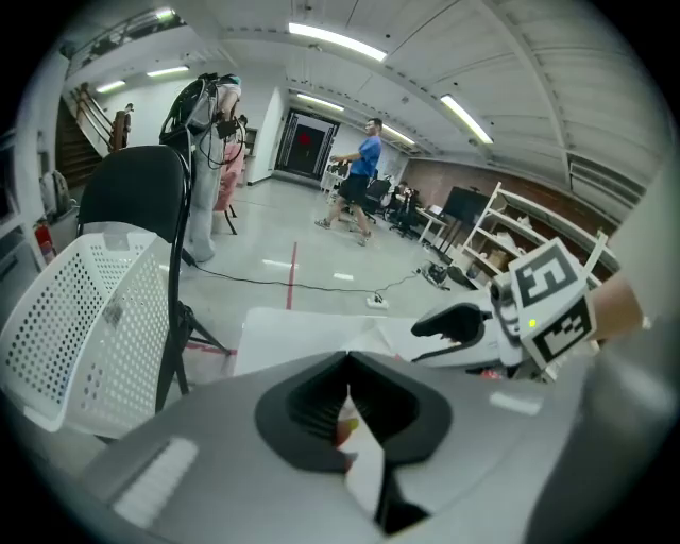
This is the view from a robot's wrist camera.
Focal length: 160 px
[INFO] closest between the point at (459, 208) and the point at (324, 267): the point at (324, 267)
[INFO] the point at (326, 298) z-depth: 3.8 feet
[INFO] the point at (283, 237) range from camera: 5.5 feet
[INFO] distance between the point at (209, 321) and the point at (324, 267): 3.3 feet
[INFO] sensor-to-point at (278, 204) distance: 8.4 feet
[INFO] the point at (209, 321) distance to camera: 2.2 feet
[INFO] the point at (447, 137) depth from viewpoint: 9.7 feet
